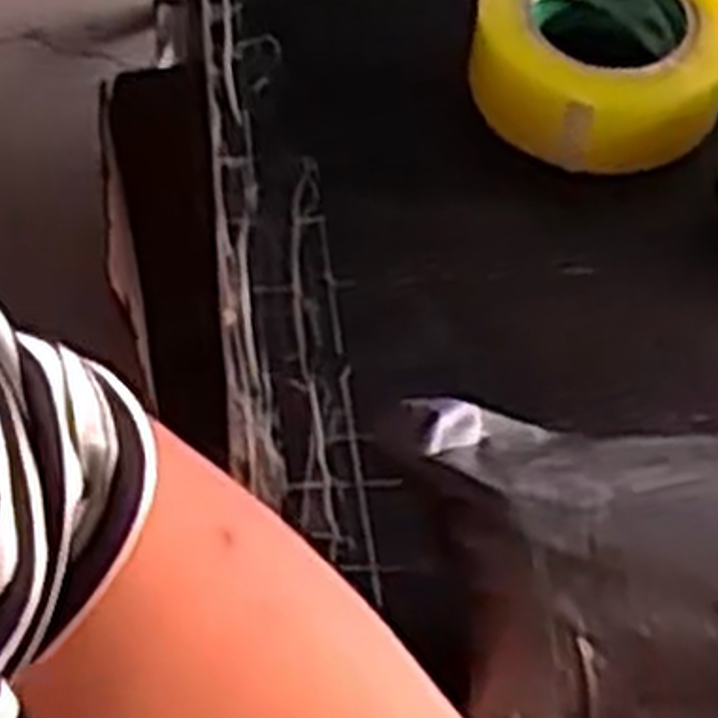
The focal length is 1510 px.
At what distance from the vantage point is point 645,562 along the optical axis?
492 millimetres

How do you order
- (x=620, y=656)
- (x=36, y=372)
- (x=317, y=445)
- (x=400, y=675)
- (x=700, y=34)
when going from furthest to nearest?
1. (x=700, y=34)
2. (x=317, y=445)
3. (x=620, y=656)
4. (x=400, y=675)
5. (x=36, y=372)

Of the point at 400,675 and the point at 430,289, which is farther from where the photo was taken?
the point at 430,289

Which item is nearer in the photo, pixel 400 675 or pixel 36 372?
pixel 36 372

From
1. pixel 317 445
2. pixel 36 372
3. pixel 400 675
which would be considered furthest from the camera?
pixel 317 445

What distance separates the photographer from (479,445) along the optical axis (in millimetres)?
551

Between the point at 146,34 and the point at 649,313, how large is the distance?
1256mm

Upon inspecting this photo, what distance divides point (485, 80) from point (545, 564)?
0.337 metres

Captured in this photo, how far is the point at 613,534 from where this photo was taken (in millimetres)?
497

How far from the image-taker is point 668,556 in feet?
1.614

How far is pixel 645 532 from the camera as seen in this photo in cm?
49.6

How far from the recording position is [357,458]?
2.103ft

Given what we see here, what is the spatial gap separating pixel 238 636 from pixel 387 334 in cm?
29.6

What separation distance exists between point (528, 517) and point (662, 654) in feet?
0.197

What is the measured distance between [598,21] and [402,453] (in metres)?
0.333

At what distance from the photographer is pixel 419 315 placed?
0.689 metres

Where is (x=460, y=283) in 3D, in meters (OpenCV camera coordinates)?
(0.046, -0.035, 0.696)

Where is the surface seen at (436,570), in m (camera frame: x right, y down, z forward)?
(0.031, 0.084, 0.608)

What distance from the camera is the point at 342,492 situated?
62.3 centimetres

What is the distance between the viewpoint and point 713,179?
736 mm

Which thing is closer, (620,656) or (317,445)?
(620,656)

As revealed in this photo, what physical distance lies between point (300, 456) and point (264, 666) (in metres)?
0.237

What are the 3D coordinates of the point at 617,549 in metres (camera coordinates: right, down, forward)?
(0.083, 0.061, 0.494)
